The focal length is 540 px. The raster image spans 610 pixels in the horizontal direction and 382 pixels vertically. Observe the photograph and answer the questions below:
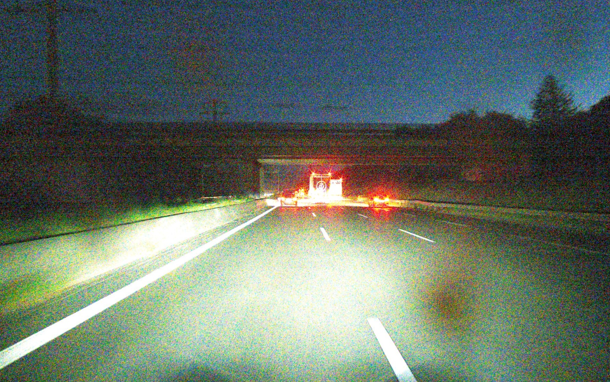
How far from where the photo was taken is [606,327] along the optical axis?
6417mm

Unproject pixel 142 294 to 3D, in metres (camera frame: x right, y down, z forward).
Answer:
(-2.51, 1.53, 8.37)

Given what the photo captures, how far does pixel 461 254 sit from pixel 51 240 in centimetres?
981

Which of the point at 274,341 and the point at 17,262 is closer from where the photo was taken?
the point at 274,341

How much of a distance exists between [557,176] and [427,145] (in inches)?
437

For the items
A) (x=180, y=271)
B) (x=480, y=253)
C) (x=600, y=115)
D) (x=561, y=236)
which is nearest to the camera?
(x=180, y=271)

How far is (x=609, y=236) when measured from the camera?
19.8 metres

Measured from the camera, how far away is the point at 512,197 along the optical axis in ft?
140

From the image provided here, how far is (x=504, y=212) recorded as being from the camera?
35964 millimetres

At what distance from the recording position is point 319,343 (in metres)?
5.71

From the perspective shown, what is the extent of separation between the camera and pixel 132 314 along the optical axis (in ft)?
23.2

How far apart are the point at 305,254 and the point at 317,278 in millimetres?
3810

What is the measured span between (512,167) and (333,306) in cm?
5033

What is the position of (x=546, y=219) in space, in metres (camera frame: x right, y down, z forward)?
(13.24, 1.47, 29.54)

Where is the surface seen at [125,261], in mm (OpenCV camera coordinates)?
(-3844, 1439, 11594)

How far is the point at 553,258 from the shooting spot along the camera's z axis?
13141mm

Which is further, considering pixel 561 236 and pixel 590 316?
pixel 561 236

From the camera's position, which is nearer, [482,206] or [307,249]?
[307,249]

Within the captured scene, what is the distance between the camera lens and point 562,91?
76149 millimetres

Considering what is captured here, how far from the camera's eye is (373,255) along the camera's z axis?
13.7 metres

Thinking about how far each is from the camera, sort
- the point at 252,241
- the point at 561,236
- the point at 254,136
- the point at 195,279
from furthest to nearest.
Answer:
the point at 254,136
the point at 561,236
the point at 252,241
the point at 195,279

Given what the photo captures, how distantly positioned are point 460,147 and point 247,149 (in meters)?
20.1

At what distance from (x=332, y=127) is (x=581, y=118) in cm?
2023
